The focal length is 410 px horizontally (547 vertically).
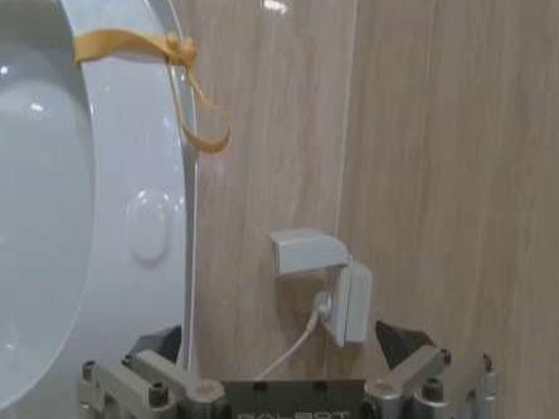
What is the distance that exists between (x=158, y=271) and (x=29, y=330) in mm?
153

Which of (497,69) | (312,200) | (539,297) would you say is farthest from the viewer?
(312,200)

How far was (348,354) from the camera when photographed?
28.09 inches

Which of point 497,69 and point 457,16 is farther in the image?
point 457,16

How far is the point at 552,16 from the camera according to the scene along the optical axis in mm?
397

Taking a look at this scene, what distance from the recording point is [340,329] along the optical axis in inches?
25.24

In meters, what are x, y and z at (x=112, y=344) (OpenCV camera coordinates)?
(-0.133, 0.081, 0.318)

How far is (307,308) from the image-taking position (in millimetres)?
720

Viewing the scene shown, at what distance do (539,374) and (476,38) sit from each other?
0.971 ft

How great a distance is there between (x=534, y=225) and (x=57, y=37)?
19.31 inches

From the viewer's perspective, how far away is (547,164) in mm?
389

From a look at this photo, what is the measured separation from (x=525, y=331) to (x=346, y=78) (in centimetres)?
46.4

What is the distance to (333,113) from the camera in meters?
0.75

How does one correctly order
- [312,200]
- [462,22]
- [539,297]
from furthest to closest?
[312,200]
[462,22]
[539,297]

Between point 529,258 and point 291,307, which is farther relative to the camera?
point 291,307

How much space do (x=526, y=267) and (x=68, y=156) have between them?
1.516 feet

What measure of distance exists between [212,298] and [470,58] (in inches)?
18.26

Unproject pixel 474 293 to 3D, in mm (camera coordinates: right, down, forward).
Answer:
(223, 73, 470)

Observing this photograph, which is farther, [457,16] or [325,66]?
[325,66]

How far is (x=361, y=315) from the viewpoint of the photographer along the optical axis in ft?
2.09

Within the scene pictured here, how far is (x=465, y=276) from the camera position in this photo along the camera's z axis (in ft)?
1.60

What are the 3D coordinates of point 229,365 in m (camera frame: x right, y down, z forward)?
(-0.084, 0.199, 0.683)

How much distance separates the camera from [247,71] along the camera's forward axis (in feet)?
2.35
